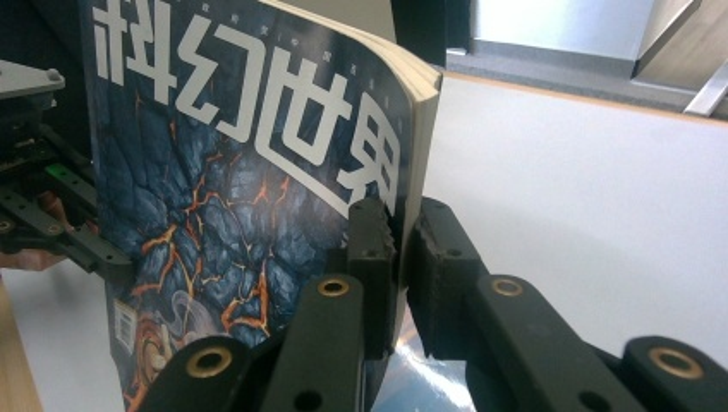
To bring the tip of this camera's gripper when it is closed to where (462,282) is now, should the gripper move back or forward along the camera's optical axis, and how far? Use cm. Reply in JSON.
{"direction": "back", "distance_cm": 3.8}

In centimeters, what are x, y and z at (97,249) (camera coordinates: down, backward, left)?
(2.5, -20.5, 14.8)

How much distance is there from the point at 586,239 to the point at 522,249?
45mm

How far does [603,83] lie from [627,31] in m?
0.192

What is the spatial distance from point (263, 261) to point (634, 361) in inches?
5.11

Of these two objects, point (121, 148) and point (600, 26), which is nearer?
point (121, 148)

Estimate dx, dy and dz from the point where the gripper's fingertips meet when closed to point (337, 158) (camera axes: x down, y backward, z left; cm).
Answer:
(-2.1, -0.1, 1.7)

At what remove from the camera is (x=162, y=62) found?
0.465 ft

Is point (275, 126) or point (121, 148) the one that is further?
point (121, 148)

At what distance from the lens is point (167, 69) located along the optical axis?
0.142 metres

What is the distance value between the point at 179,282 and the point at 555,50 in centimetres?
183.5

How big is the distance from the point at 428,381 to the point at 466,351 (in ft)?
0.472

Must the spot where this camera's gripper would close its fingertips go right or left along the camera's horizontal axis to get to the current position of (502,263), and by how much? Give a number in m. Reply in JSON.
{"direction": "right", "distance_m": 0.090}

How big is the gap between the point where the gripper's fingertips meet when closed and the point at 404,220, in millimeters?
25

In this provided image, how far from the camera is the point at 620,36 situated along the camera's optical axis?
142.6cm

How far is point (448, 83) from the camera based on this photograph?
18.44 inches

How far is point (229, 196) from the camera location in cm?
15.5

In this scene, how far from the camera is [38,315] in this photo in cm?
32.0

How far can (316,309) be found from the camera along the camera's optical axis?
0.062m

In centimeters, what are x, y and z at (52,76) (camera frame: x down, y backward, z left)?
(-7.2, -20.7, 17.4)

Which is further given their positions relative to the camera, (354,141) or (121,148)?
(121,148)

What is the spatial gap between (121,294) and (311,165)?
16.8cm

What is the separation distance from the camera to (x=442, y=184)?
13.24 inches

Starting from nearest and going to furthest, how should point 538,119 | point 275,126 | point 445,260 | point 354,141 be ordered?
point 445,260 < point 354,141 < point 275,126 < point 538,119

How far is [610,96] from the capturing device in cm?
143.4

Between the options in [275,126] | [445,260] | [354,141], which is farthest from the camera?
[275,126]

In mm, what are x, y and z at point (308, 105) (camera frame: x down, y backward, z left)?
(-31, -114, 17)
